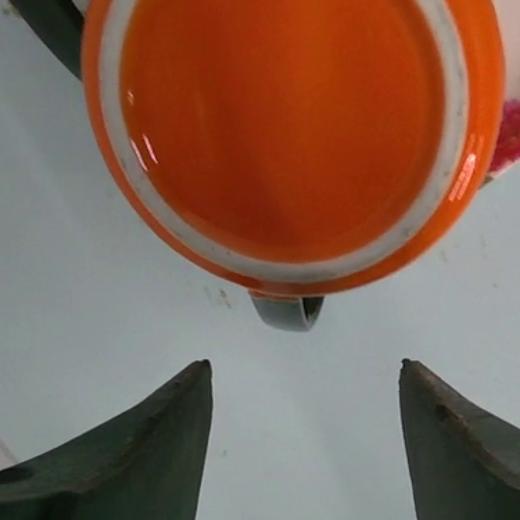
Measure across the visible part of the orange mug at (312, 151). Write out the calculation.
Actual size ≈ 7.8 cm
Edge pixels: (101, 151), (492, 151)
Size in pixels = 492 - 101 = 391 px
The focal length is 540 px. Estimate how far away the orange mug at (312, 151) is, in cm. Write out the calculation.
Depth = focal length × actual size / size in pixels = 540 × 7.8 / 391 = 10.8 cm
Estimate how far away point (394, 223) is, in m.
0.108
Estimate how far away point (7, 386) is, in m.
0.283
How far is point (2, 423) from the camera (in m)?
0.300
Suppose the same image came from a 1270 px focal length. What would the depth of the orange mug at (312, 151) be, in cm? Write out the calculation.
Depth = focal length × actual size / size in pixels = 1270 × 7.8 / 391 = 25.3 cm
